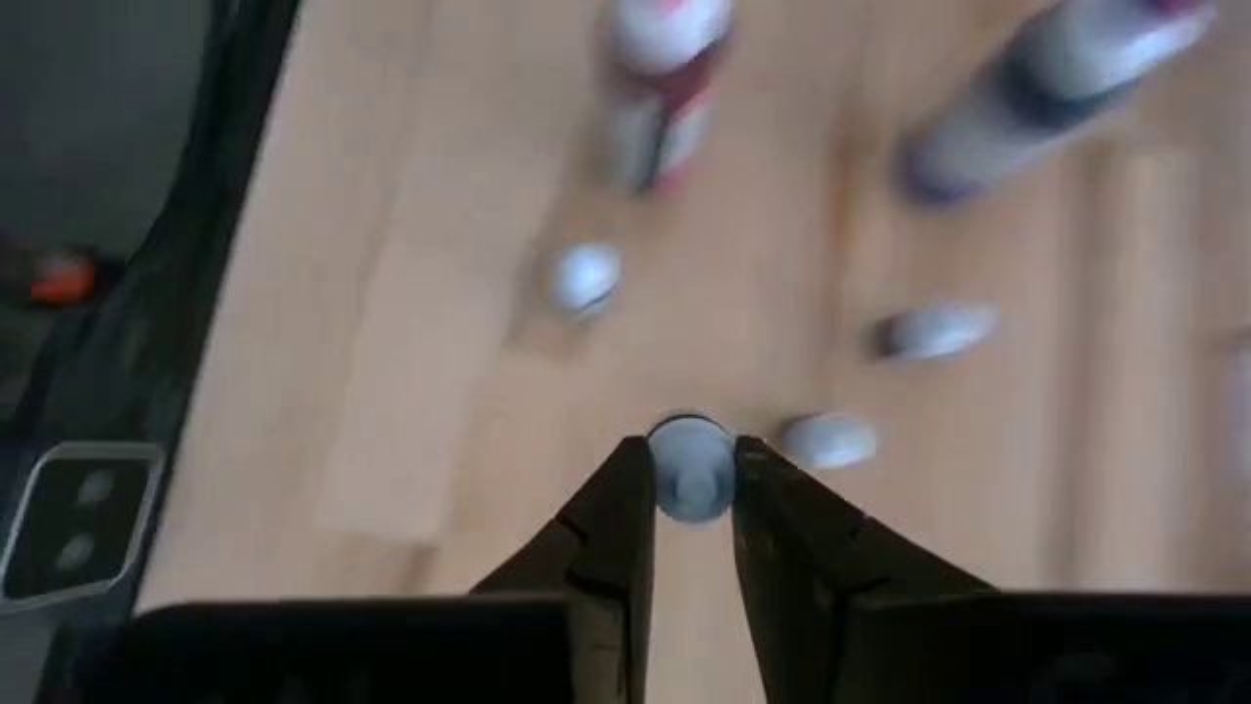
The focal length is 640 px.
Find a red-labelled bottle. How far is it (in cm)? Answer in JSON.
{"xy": [667, 32], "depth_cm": 15.3}
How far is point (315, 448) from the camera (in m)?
0.219
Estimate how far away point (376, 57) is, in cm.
24.2
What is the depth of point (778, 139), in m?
0.250
